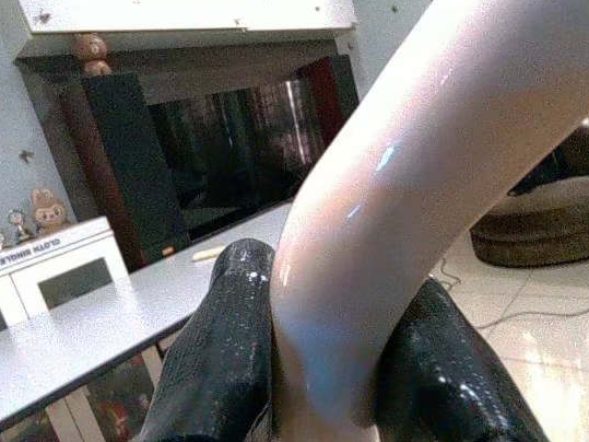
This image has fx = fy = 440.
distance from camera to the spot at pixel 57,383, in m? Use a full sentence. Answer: The spot at pixel 57,383 lies at roughly 0.772 meters from the camera.
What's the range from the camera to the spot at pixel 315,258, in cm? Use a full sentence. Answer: In camera coordinates, the spot at pixel 315,258 has a depth of 6.3 centimeters.
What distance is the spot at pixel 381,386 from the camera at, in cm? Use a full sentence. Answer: The spot at pixel 381,386 lies at roughly 6.5 centimeters from the camera.
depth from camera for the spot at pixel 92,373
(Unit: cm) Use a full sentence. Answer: From where the picture was taken, the spot at pixel 92,373 is about 77.0 centimeters away.
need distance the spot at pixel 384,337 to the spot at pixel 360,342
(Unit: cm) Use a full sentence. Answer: Measured point to point, the spot at pixel 384,337 and the spot at pixel 360,342 are 0.4 centimeters apart.
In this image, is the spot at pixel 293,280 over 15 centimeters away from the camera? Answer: No.
